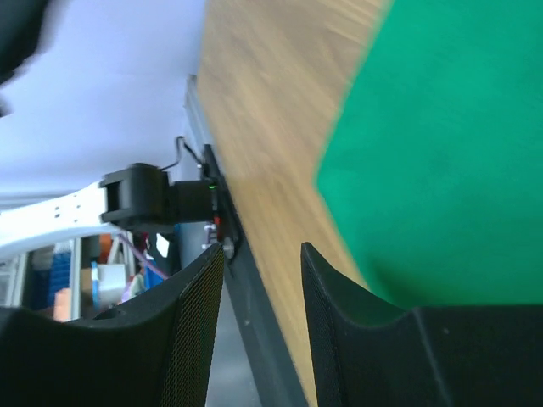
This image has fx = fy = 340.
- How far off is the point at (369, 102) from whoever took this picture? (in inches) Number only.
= 6.7
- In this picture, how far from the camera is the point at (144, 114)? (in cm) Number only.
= 66.5
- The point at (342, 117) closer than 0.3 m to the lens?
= yes
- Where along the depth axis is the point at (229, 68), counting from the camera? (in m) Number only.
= 0.423
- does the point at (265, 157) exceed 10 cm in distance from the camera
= yes
